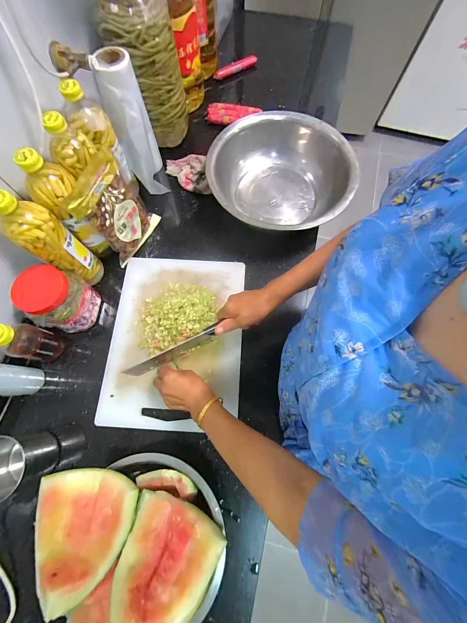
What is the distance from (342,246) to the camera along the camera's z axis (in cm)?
22.6

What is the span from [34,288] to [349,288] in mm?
558

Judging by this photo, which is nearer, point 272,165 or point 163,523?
point 163,523

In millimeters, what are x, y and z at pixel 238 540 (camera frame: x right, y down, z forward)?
(9, 433, 480)

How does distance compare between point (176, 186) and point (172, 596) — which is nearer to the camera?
point (172, 596)

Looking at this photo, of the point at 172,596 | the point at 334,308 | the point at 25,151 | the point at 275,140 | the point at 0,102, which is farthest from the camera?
the point at 275,140

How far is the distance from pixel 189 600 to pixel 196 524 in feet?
0.277

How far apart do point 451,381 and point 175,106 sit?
85.9cm

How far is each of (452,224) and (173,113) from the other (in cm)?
79.1

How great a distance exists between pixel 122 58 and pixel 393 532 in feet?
2.648

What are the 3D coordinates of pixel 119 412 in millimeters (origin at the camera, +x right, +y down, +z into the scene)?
(-236, 209, 527)

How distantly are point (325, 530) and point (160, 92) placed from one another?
88.7 cm

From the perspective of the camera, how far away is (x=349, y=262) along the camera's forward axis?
210 millimetres

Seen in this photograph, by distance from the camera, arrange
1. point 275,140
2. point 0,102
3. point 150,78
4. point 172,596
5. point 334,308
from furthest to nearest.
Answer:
point 275,140
point 150,78
point 0,102
point 172,596
point 334,308

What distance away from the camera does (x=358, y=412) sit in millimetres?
163

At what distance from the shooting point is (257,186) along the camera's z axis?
72.3 centimetres

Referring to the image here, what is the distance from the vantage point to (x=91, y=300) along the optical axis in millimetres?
577

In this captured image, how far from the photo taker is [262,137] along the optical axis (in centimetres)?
70.4

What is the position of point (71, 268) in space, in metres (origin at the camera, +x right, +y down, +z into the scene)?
(-0.348, -0.092, 0.545)

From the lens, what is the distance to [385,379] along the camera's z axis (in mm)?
165

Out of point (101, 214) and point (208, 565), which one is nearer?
point (208, 565)

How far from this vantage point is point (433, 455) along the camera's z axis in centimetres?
12.7

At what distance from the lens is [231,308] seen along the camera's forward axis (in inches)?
17.76
